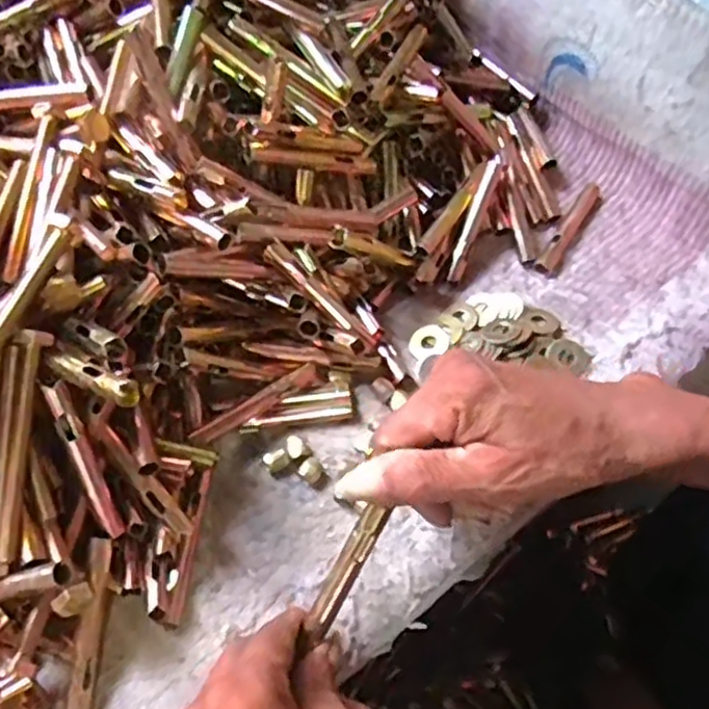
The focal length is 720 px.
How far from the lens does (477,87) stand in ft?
1.73

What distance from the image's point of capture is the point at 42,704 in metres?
0.34

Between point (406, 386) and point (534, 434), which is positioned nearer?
point (534, 434)

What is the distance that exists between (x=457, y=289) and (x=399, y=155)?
0.10m

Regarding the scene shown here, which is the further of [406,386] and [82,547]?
[406,386]

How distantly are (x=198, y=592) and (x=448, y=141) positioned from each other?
13.51 inches

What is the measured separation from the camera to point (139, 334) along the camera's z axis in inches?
15.33

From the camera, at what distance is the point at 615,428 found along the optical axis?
31.8 centimetres

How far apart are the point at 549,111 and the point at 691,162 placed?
0.12m

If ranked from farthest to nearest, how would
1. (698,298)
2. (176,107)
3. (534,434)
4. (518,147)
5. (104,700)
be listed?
(518,147) → (698,298) → (176,107) → (104,700) → (534,434)

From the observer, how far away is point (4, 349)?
1.092ft

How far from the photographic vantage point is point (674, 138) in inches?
18.20

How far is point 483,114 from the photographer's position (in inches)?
20.10

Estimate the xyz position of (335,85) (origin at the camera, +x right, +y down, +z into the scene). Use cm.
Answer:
(-1.2, -16.6, 44.4)

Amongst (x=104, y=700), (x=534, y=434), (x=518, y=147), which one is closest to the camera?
(x=534, y=434)

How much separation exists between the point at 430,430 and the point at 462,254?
19.2 cm

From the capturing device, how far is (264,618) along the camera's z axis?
365mm

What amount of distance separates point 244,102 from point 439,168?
14.0 centimetres

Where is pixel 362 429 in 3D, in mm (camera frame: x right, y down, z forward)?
(5, 44, 424)

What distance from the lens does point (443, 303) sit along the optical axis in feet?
1.57

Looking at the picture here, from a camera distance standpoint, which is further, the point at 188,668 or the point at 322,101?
the point at 322,101

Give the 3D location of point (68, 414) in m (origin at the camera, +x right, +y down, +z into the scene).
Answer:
(-0.135, 0.028, 0.339)

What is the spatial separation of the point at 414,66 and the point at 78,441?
31.2cm
